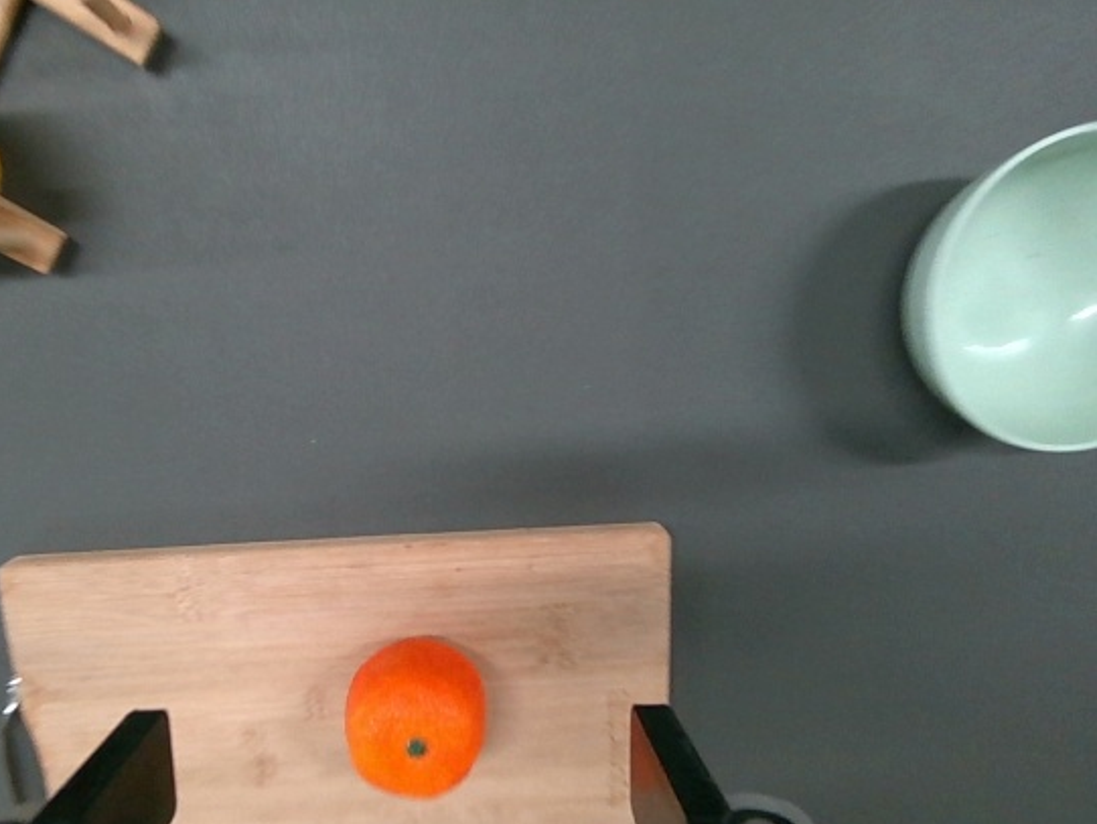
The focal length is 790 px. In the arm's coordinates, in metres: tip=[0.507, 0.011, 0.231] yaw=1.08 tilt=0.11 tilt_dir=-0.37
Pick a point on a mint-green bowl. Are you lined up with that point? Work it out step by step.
Mint-green bowl: pixel (1000, 295)
Going straight down, the gripper lands at: (427, 495)
Offset right in the picture: about 0.277 m
Offset up in the picture: about 0.093 m
Picture right, in the arm's axes = (cos(yaw), sin(yaw)) = (cos(1.08), sin(1.08)) = (0.471, 0.882)
Picture up, in the arm's axes = (-sin(yaw), cos(yaw)) = (-0.882, 0.471)
Move = offset right * picture right + offset up * picture up = 0.277 * (0.471, 0.882) + 0.093 * (-0.882, 0.471) = (0.048, 0.288) m
Goal = tip + move = (0.507, 0.011) + (0.048, 0.288) = (0.555, 0.299) m
Distance to move = sqrt(0.048^2 + 0.288^2) = 0.292 m
Lined up (within 0.02 m)? 0.292 >= 0.02, so no
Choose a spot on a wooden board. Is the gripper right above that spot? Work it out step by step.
Wooden board: pixel (248, 636)
Going straight down, the gripper lands at: (427, 495)
Offset right in the picture: about -0.091 m
Offset up in the picture: about -0.067 m
Picture right, in the arm's axes = (cos(yaw), sin(yaw)) = (cos(1.08), sin(1.08)) = (0.471, 0.882)
Picture up, in the arm's axes = (-sin(yaw), cos(yaw)) = (-0.882, 0.471)
Move = offset right * picture right + offset up * picture up = -0.091 * (0.471, 0.882) + (-0.067) * (-0.882, 0.471) = (0.016, -0.112) m
Goal = tip + move = (0.507, 0.011) + (0.016, -0.112) = (0.523, -0.101) m
Distance to move = sqrt(0.016^2 + (-0.112)^2) = 0.113 m
Lined up (within 0.02 m)? 0.113 >= 0.02, so no
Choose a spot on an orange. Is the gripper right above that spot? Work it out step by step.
Orange: pixel (414, 707)
Going straight down, the gripper lands at: (427, 495)
Offset right in the picture: about -0.007 m
Offset up in the picture: about -0.081 m
Picture right, in the arm's axes = (cos(yaw), sin(yaw)) = (cos(1.08), sin(1.08)) = (0.471, 0.882)
Picture up, in the arm's axes = (-sin(yaw), cos(yaw)) = (-0.882, 0.471)
Move = offset right * picture right + offset up * picture up = -0.007 * (0.471, 0.882) + (-0.081) * (-0.882, 0.471) = (0.068, -0.044) m
Goal = tip + move = (0.507, 0.011) + (0.068, -0.044) = (0.575, -0.033) m
Distance to move = sqrt(0.068^2 + (-0.044)^2) = 0.081 m
Lined up (within 0.02 m)? 0.081 >= 0.02, so no
